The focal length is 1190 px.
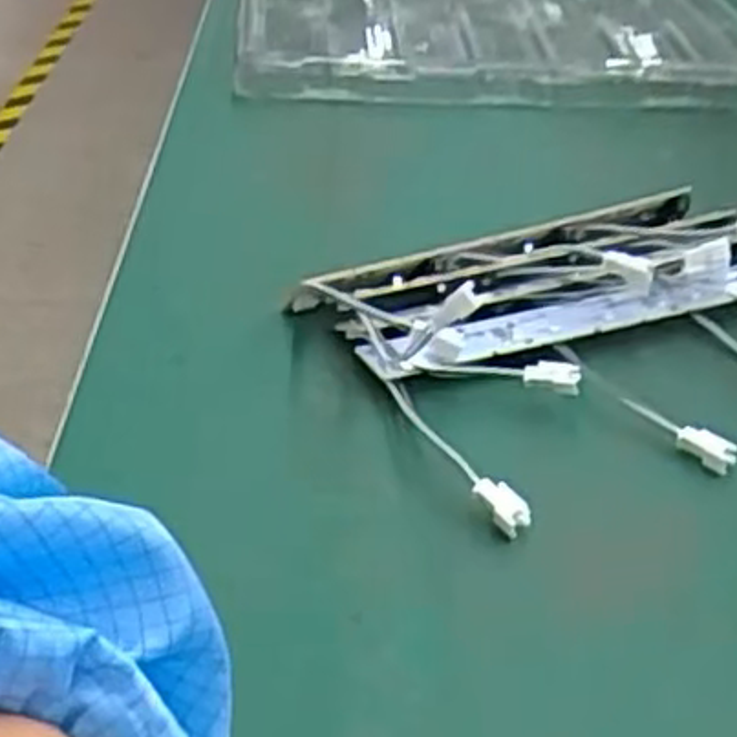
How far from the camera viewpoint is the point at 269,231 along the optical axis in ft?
2.05

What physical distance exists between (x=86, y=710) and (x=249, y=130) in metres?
0.46

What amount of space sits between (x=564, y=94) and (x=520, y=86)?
0.03 meters

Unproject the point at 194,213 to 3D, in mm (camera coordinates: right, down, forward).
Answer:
(-94, -84, 644)

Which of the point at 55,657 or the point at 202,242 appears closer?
the point at 55,657

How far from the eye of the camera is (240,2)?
0.77 metres

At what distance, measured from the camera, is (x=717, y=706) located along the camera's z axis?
0.32 metres

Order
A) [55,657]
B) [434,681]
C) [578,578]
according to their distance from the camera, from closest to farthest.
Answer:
[55,657] → [434,681] → [578,578]

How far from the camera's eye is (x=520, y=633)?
1.072 ft

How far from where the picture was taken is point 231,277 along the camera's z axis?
630 mm

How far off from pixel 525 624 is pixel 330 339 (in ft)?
0.51

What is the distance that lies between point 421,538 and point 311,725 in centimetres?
7.4

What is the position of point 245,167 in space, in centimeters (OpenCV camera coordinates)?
(-6.5, -10.7, 63.7)

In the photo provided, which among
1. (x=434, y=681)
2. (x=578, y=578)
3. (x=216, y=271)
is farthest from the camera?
(x=216, y=271)

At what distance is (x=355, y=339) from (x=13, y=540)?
22.6 centimetres

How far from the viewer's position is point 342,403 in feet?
1.37

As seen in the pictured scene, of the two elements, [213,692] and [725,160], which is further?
[725,160]

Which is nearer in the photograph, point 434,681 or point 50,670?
point 50,670

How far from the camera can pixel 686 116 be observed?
0.65 meters

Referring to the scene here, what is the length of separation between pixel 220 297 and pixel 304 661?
0.34m

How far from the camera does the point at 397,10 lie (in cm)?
78.1

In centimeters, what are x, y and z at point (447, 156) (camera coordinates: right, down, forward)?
(4.2, -11.3, 63.3)

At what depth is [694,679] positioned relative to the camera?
321mm
